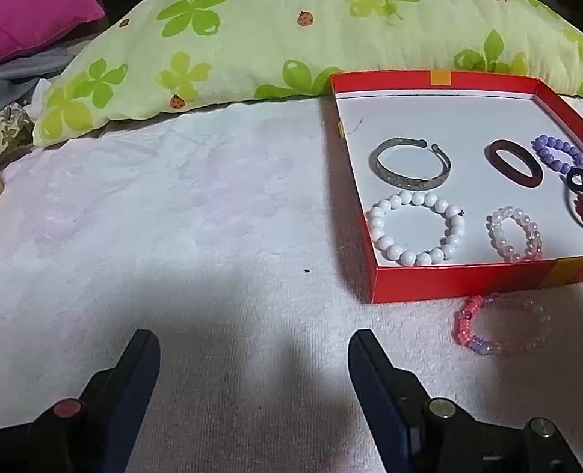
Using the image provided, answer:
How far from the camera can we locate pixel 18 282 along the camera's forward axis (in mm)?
244

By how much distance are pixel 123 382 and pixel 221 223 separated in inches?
7.45

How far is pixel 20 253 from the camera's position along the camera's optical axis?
26.8cm

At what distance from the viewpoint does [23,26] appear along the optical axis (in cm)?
46.1

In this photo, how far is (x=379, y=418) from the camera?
89 millimetres

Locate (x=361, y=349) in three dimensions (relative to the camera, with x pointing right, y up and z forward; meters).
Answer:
(0.023, -0.036, 0.112)

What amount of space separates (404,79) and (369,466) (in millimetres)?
368

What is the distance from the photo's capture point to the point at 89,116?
1.266 ft

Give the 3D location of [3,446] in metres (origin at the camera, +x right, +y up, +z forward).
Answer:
(-0.065, -0.049, 0.055)

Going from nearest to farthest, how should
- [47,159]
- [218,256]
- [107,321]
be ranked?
[107,321] → [218,256] → [47,159]

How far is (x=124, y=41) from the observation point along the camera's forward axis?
0.40 metres

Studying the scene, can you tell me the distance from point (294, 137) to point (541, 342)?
10.58 inches

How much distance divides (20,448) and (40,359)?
0.577 feet

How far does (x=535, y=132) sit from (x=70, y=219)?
46.5cm

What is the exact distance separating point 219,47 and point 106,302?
0.978 feet

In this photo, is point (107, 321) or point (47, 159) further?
point (47, 159)

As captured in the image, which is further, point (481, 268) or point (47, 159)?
point (47, 159)

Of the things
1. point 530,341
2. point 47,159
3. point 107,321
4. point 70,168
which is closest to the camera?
point 530,341

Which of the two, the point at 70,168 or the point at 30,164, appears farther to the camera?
the point at 30,164

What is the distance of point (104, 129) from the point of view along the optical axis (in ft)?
1.36

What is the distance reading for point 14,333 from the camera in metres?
0.21

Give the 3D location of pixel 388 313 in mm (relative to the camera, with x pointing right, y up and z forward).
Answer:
(57, -44, 205)

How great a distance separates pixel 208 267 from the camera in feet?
0.78
